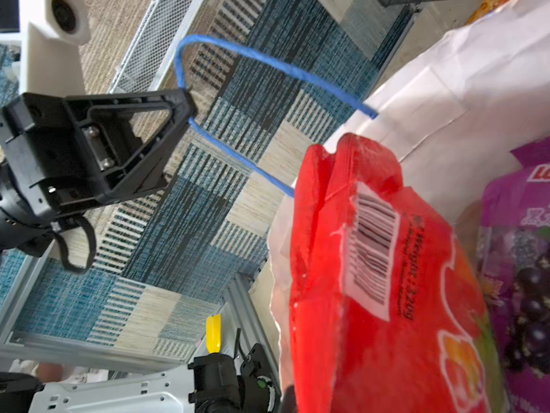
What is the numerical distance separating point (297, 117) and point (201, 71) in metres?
0.21

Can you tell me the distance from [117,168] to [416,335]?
0.20 m

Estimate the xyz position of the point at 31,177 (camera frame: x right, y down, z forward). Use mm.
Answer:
(-146, -16, 203)

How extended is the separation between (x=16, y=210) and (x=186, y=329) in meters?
0.65

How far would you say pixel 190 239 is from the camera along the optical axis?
0.73 meters

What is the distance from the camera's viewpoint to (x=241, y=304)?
73.4 centimetres

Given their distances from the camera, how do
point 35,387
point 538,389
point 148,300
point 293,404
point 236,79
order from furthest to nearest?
point 148,300
point 236,79
point 35,387
point 538,389
point 293,404

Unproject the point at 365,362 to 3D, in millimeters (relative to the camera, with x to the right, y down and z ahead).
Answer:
(24, 39, 79)

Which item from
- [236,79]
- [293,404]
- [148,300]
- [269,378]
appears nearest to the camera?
[293,404]

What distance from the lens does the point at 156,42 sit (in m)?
0.54

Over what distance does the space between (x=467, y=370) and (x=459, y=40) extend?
0.455 feet

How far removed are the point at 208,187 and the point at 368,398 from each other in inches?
25.60

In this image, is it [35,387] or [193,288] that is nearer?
[35,387]

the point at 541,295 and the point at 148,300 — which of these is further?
the point at 148,300

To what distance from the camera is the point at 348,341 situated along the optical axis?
3.03 inches

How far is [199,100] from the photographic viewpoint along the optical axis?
0.63 metres

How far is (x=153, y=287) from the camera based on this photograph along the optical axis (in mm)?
745

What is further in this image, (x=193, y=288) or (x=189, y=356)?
(x=189, y=356)

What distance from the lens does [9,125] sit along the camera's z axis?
0.20m

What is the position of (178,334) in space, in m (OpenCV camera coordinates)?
(-0.250, 0.314, 0.816)

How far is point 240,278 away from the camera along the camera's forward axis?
796mm

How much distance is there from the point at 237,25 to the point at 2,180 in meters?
0.48

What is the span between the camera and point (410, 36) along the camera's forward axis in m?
0.61
